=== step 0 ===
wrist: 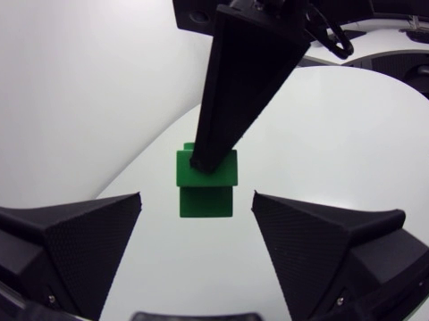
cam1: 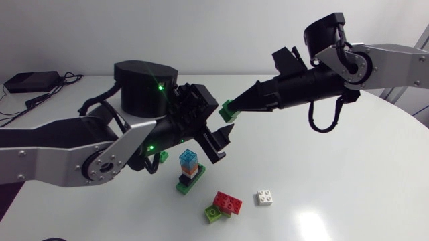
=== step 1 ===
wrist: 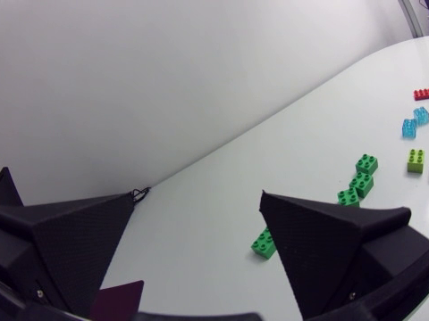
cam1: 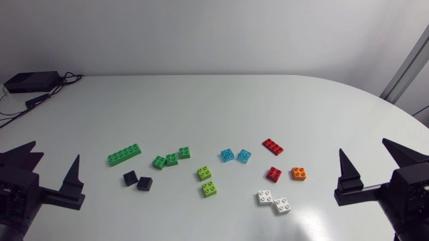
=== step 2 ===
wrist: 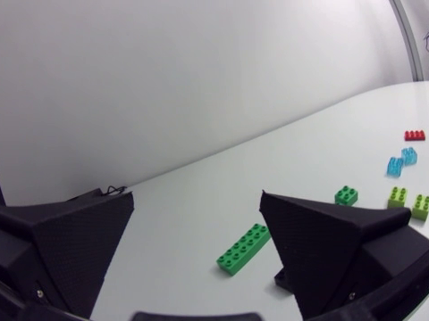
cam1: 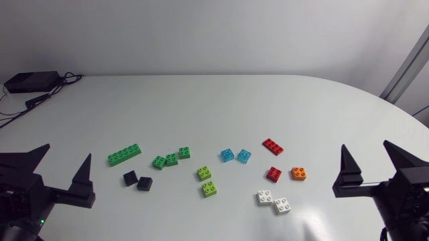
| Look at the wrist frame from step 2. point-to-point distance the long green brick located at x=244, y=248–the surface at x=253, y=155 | 397 mm |
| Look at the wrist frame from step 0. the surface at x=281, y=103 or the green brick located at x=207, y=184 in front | The green brick located at x=207, y=184 |
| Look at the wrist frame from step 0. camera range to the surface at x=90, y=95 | 553 mm |
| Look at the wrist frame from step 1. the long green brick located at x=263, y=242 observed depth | 286 mm |
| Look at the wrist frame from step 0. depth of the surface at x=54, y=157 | 485 mm |
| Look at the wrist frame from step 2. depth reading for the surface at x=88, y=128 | 732 mm |
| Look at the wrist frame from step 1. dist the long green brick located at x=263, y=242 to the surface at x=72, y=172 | 946 mm |
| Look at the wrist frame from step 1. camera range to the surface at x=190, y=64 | 692 mm |
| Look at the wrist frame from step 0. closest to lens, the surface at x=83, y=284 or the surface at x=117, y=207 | The surface at x=83, y=284 |
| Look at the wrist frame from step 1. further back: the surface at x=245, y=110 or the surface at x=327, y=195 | The surface at x=245, y=110 |
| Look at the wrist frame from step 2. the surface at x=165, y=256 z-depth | 354 mm |
